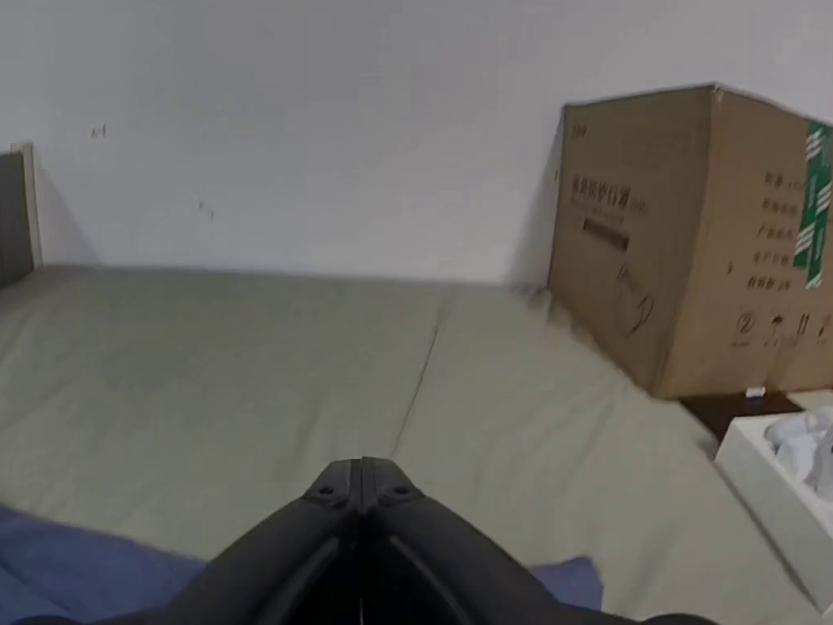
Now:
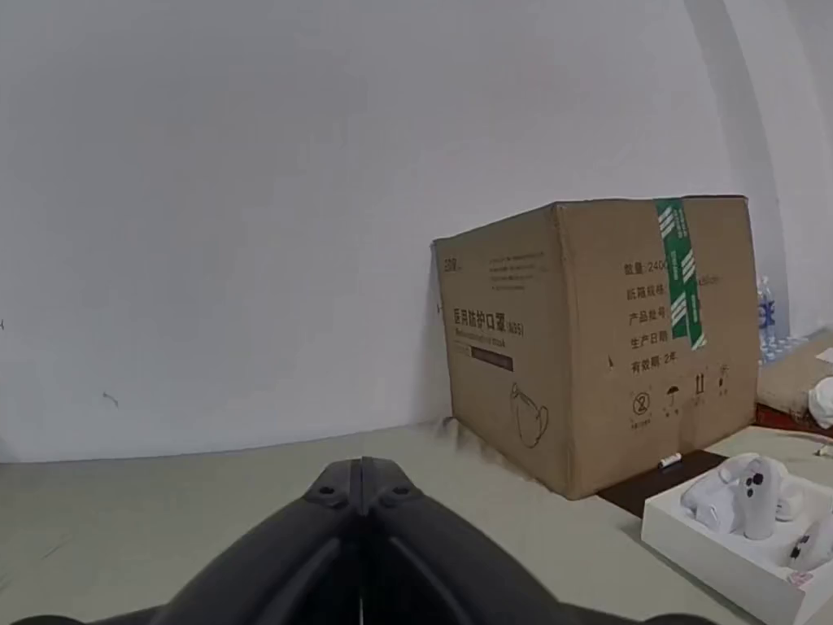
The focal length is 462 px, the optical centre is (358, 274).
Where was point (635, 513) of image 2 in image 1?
[715, 432]
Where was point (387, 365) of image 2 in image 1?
[493, 220]
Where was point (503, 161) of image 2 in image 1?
[649, 40]
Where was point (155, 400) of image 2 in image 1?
[252, 216]
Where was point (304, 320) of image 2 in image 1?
[418, 156]
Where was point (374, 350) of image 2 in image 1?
[483, 201]
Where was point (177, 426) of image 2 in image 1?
[270, 244]
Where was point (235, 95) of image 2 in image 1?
out of view
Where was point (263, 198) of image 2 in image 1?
[393, 26]
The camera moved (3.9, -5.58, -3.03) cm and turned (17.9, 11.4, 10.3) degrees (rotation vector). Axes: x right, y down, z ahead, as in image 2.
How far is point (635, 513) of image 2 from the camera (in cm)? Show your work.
Match in image 1: (715, 432)
Lens distortion: too large to triangulate
Depth ≈ 57.0 cm
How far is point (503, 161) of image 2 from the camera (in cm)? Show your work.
Match in image 1: (649, 40)
Lens distortion: too large to triangulate
Depth ≈ 132.9 cm
